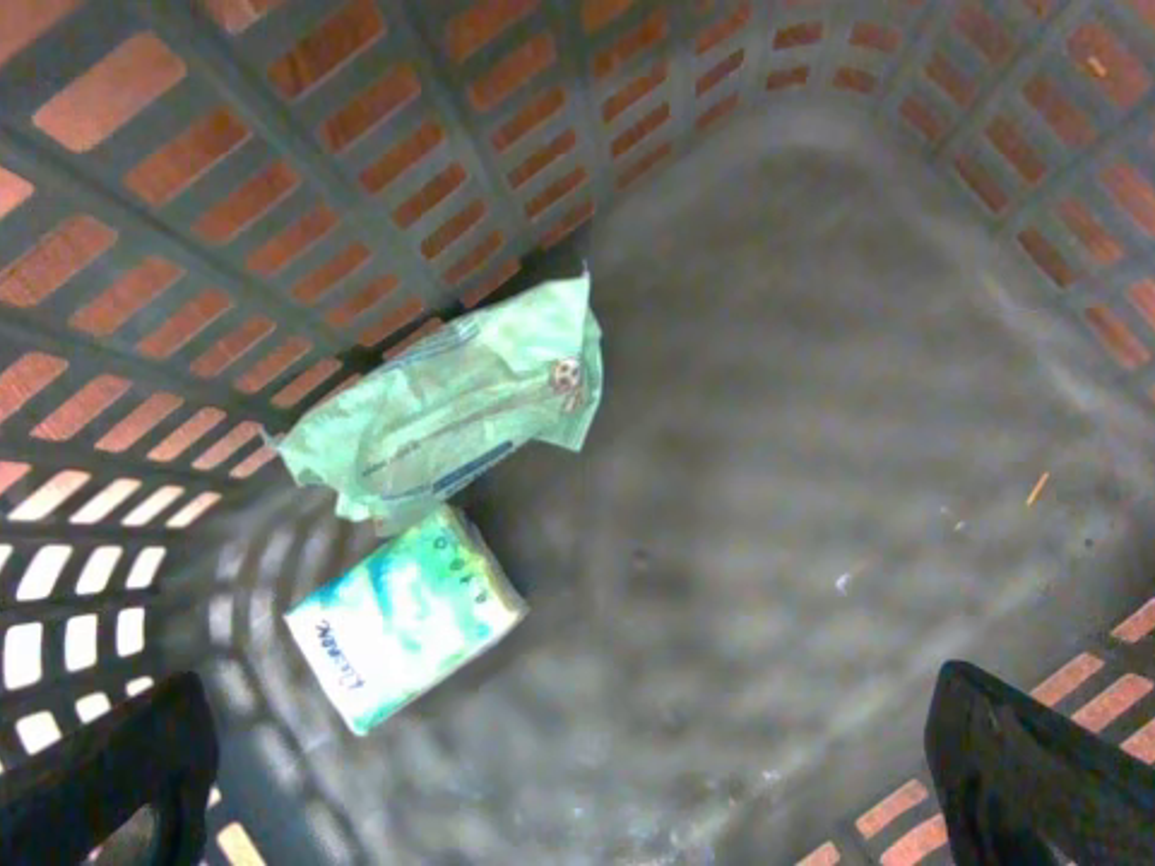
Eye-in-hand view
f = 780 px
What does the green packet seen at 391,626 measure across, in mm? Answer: 50
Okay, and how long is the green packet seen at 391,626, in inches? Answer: 3.0
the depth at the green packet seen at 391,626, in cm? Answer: 27.7
